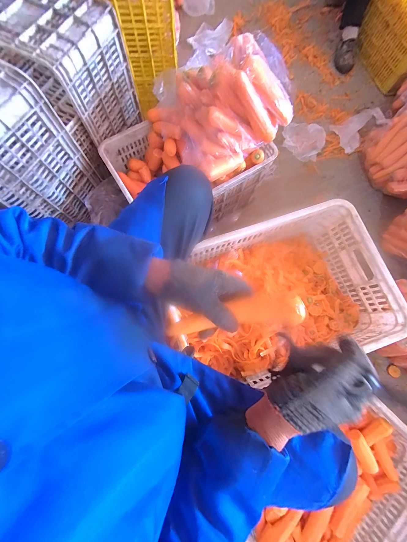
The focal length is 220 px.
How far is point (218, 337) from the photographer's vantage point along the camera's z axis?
0.647 meters

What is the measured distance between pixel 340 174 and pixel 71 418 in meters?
1.330

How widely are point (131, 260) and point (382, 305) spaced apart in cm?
74.0

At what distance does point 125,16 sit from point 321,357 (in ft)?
3.499

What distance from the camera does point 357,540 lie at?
0.573 m

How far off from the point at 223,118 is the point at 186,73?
16.6cm

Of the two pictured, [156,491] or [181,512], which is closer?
[156,491]

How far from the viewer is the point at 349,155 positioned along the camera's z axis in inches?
42.88

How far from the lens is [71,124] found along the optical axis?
2.124ft

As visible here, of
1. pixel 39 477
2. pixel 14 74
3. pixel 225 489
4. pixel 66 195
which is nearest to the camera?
pixel 39 477

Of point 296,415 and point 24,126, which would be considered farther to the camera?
point 24,126

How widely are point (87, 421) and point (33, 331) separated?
0.090 meters

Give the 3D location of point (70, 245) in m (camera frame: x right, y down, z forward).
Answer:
(-0.180, -0.034, 0.297)

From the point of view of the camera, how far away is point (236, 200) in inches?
33.82

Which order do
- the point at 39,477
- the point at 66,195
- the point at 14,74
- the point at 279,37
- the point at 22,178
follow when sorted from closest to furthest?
the point at 39,477
the point at 14,74
the point at 22,178
the point at 66,195
the point at 279,37

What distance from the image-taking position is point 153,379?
9.77 inches

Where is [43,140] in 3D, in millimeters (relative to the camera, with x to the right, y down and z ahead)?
(-431, -352, 588)

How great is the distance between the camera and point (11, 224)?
0.294 metres

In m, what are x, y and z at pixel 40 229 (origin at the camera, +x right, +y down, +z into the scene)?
(-0.230, -0.058, 0.308)

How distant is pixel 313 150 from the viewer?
1.067 metres

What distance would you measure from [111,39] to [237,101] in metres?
0.399

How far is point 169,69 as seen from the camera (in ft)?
2.688

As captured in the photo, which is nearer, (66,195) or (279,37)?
(66,195)
